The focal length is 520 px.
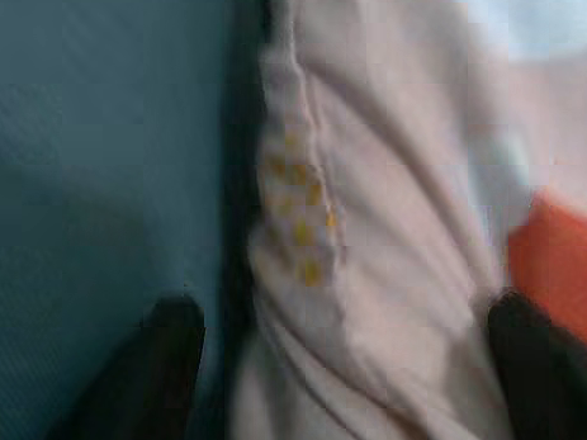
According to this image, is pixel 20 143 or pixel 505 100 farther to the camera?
pixel 505 100

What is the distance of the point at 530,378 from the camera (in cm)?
8.6

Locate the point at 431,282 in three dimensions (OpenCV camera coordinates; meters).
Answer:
(0.027, 0.012, 0.101)

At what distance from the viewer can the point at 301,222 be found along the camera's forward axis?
0.106m

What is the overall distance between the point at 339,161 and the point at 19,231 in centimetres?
6.1

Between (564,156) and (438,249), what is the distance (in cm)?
4.0

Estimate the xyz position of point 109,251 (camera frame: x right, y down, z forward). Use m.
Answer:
(-0.038, 0.007, 0.107)

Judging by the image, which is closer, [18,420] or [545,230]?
[18,420]

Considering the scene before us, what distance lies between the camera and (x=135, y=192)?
114 millimetres

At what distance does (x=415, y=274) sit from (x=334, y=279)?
0.056ft

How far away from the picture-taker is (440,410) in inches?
3.39

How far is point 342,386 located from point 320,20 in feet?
0.262

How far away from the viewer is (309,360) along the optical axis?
9.4cm

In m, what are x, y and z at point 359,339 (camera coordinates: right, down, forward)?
(0.012, 0.021, 0.090)

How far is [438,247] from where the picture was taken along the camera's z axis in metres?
0.106

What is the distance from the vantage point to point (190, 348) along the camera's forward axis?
0.292 ft

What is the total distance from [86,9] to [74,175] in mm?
37

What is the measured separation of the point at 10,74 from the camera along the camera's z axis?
9.4 cm

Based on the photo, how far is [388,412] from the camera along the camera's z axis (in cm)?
8.7

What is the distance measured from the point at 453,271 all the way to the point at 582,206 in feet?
0.119
